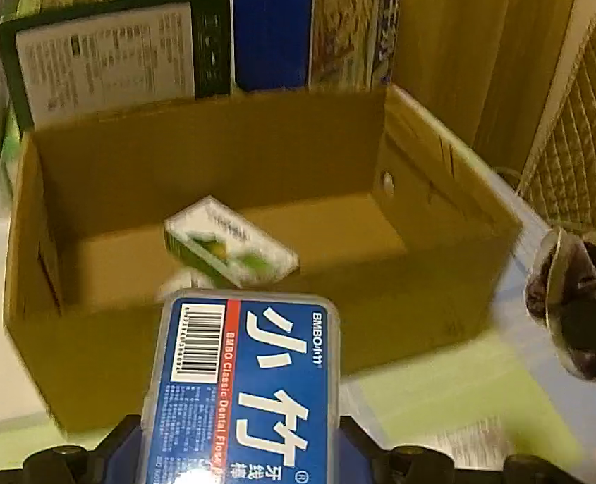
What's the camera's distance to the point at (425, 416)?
37.7 cm
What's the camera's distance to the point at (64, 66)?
40.5 cm
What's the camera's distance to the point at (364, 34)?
62.3 cm
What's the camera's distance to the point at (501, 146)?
108.5 cm
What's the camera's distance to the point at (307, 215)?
53.7 cm
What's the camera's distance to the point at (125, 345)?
28.5 cm
